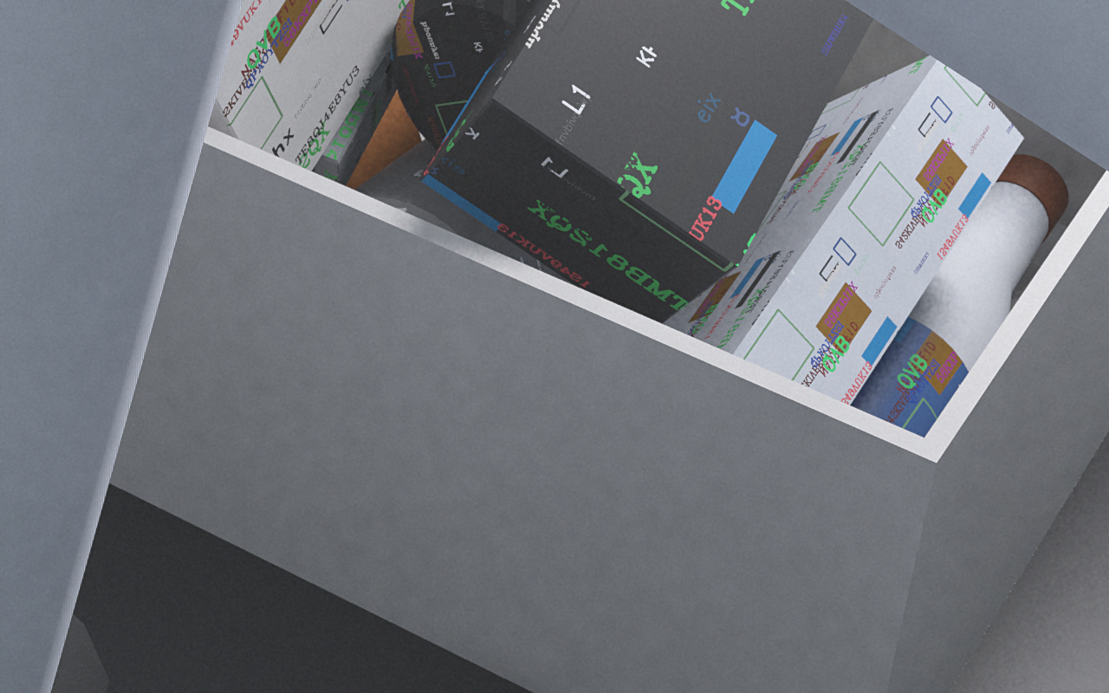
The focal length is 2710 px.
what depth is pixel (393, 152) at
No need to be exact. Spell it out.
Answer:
ninety-four centimetres
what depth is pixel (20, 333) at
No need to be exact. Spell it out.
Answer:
forty-nine centimetres
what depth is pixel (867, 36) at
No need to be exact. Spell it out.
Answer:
one hundred one centimetres
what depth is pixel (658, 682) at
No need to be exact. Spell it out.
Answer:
eighty-one centimetres
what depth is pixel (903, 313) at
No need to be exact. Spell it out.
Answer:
eighty-two centimetres
